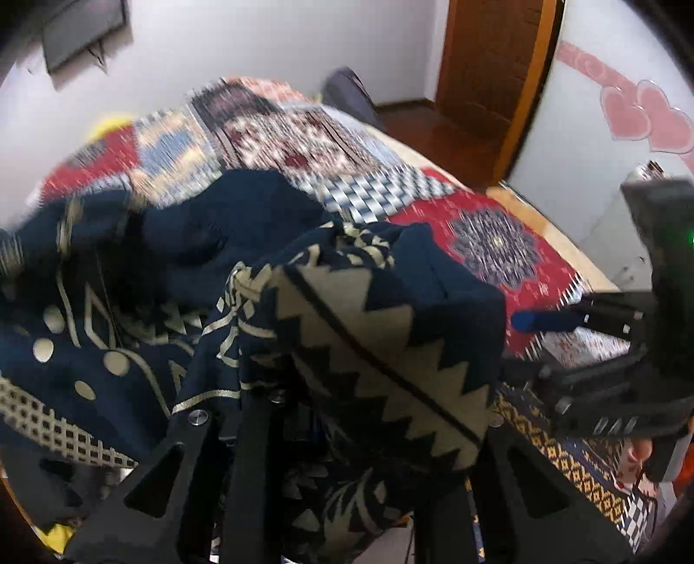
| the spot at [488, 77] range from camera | 1161 mm |
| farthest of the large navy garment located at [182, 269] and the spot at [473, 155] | the spot at [473, 155] |
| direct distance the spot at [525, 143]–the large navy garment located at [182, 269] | 1211 mm |
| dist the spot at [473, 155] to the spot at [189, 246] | 1645 mm |
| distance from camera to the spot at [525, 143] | 819 mm |
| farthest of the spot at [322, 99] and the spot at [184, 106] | the spot at [322, 99] |
